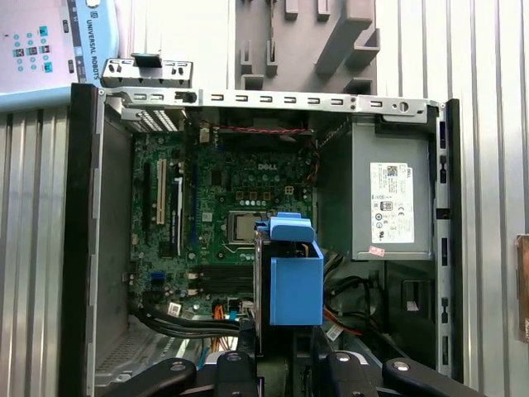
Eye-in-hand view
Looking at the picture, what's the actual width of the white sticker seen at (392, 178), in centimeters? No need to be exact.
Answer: 4 centimeters
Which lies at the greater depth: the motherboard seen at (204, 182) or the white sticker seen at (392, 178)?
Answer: The motherboard
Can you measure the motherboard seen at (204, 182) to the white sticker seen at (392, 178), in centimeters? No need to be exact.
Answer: 24 centimeters
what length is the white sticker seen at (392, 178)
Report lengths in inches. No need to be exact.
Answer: 3 inches
